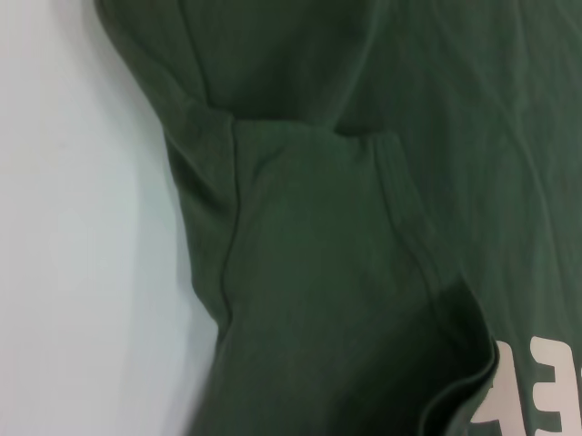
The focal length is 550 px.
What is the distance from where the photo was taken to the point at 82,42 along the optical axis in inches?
7.44

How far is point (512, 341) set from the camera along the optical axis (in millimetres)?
247

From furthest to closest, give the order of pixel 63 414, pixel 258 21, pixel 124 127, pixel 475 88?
pixel 475 88 → pixel 258 21 → pixel 124 127 → pixel 63 414

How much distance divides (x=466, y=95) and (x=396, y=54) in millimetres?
44

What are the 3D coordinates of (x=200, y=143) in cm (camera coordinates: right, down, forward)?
(-2.7, -2.4, 17.4)

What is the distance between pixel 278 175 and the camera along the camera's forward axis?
17.7 cm

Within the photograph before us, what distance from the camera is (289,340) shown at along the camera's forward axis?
0.583ft

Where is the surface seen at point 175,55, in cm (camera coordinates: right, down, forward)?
(-3.7, -5.6, 19.0)

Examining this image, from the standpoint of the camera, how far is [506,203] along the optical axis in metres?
0.268

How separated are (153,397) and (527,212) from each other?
19.9 cm

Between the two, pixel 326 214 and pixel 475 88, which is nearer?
pixel 326 214

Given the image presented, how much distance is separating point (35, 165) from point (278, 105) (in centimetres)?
8.8

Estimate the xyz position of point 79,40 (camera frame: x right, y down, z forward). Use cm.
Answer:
(-6.9, -6.1, 18.9)

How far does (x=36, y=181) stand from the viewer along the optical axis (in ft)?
0.559

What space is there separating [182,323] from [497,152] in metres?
0.180

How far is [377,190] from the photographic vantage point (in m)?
0.223

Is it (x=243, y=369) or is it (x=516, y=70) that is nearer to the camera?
(x=243, y=369)

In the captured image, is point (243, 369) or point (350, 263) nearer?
point (243, 369)

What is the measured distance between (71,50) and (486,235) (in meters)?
0.188

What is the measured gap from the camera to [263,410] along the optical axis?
0.560 feet

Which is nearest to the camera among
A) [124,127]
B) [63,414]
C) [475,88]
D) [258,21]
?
[63,414]

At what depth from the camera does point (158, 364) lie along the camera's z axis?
0.174 meters
